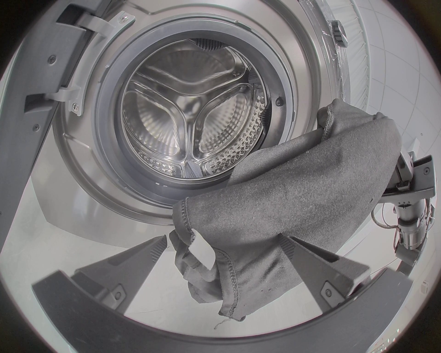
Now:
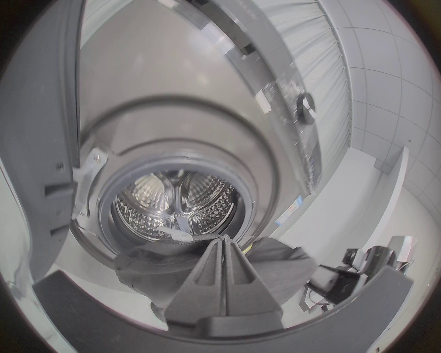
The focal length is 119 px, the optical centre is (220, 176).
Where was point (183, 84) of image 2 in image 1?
out of view
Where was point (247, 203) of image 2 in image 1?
[288, 111]
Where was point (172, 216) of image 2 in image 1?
[182, 162]
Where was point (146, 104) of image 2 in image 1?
out of view
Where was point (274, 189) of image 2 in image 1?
[313, 105]
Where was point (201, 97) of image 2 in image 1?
out of view
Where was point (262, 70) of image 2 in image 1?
out of view
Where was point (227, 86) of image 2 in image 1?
out of view
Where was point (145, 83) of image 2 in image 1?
out of view
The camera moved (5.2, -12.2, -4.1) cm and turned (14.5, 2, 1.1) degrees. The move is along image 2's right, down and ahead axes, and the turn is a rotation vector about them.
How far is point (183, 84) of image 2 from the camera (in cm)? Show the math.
Same point in image 1: out of view, so can't triangulate
Depth ≈ 10.7 cm
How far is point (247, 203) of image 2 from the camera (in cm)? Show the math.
Same point in image 1: (288, 111)
Lens distortion: too large to triangulate
Depth ≈ 24.1 cm
